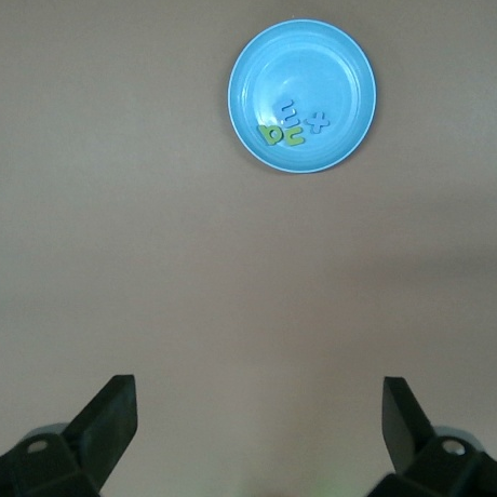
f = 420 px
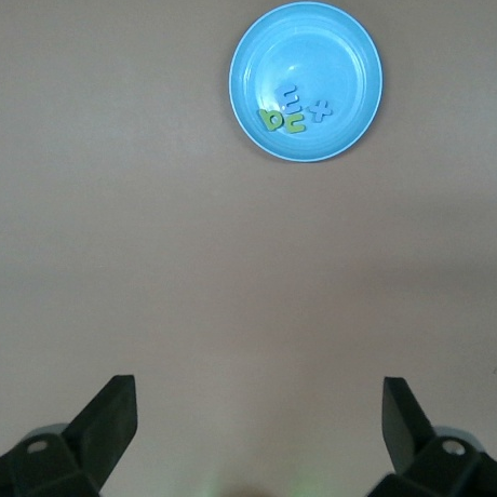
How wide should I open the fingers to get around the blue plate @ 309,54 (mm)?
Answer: The span of the blue plate @ 309,54 from edge to edge is 200 mm.
